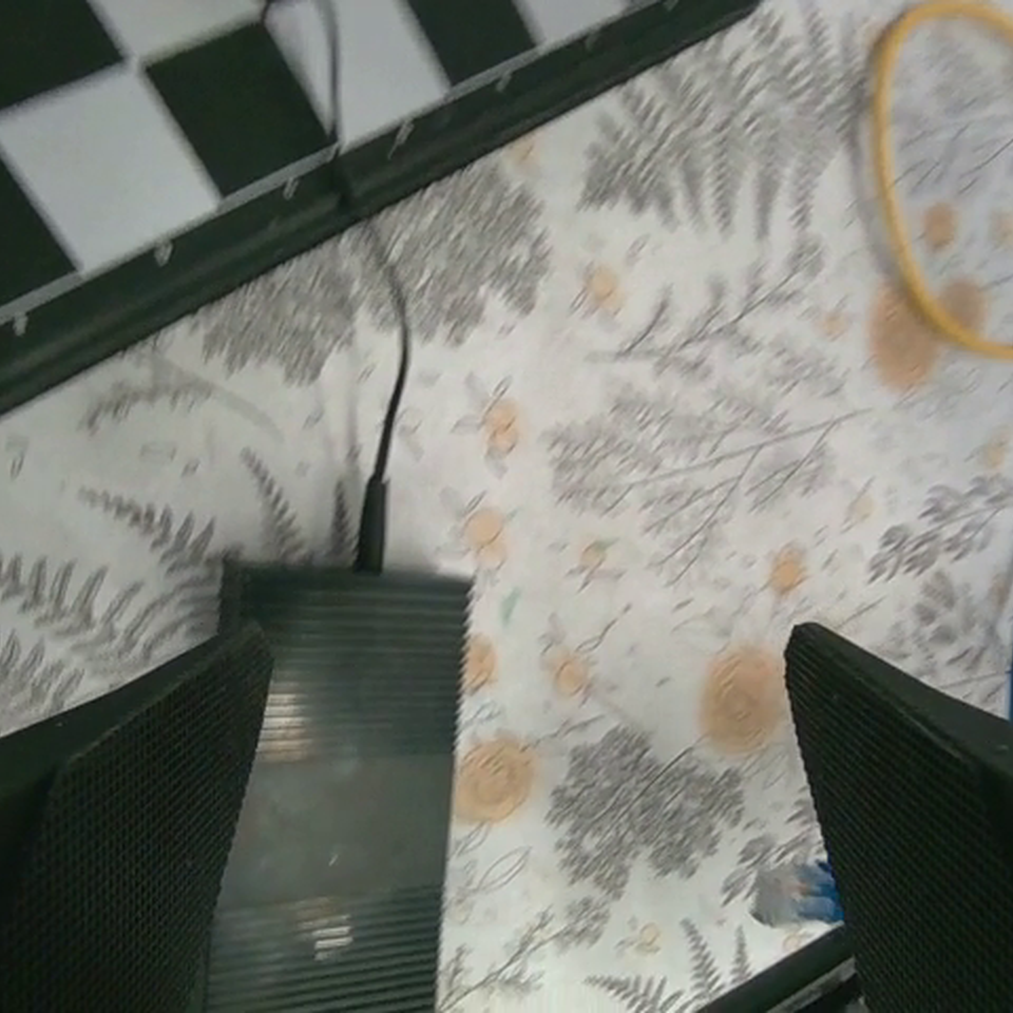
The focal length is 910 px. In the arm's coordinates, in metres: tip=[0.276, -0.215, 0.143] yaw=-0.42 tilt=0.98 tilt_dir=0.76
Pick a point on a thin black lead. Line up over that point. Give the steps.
Thin black lead: at (389, 402)
Going straight down, the gripper lands at: (336, 586)
Offset right in the picture ≈ 0.024 m
Offset up in the picture ≈ 0.054 m
Picture right, in the arm's axes = (cos(yaw), sin(yaw)) = (cos(-0.42), sin(-0.42)) = (0.913, -0.408)
Picture up, in the arm's axes = (-sin(yaw), cos(yaw)) = (0.408, 0.913)
Move = offset right × picture right + offset up × picture up = 0.024 × (0.913, -0.408) + 0.054 × (0.408, 0.913) = (0.044, 0.040) m
Target = tip + move = (0.276, -0.215) + (0.044, 0.040) = (0.320, -0.175) m
Distance to move = √(0.044² + 0.040²) = 0.059 m
Lined up to begin with (within 0.02 m)? 0.059 ≥ 0.02, so no
